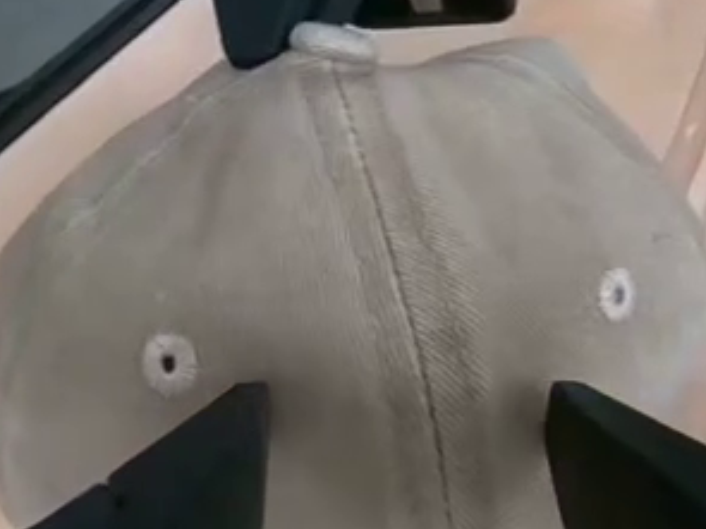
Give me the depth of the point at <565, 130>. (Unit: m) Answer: 0.126 m
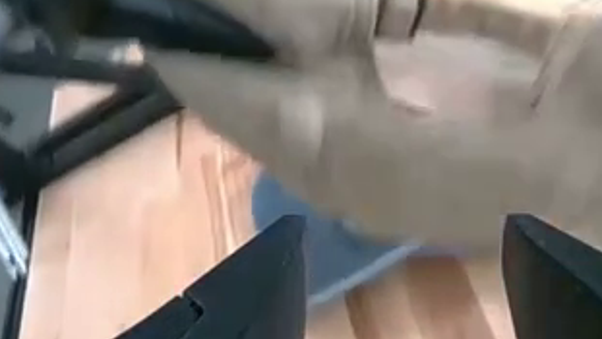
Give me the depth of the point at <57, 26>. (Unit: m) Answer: 0.222 m
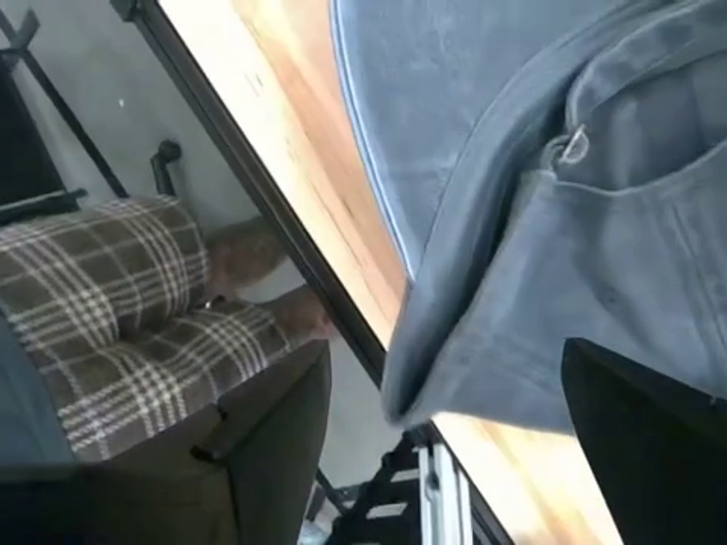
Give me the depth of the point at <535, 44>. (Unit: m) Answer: 0.165 m
